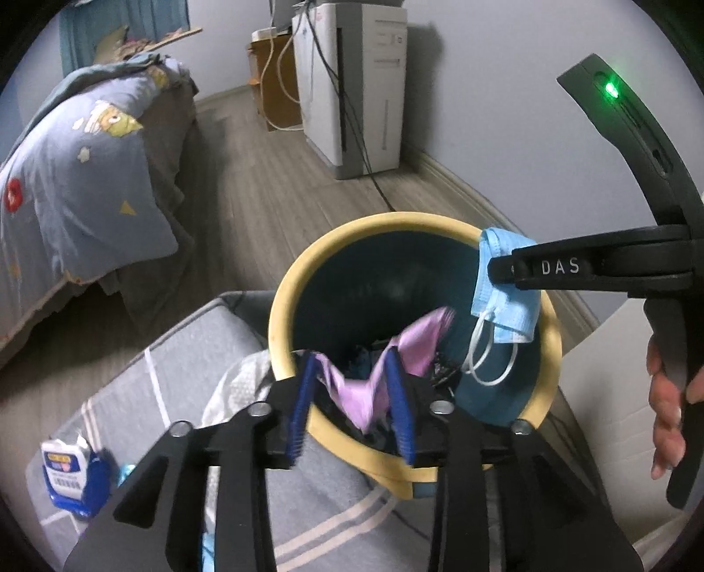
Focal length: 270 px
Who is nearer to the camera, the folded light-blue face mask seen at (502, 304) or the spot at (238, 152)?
folded light-blue face mask seen at (502, 304)
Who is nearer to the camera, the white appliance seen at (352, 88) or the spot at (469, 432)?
spot at (469, 432)
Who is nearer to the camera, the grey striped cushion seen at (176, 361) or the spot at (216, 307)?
grey striped cushion seen at (176, 361)
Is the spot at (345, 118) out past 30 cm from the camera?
Yep
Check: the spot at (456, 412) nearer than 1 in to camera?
Nope
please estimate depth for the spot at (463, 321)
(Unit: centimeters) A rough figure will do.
35
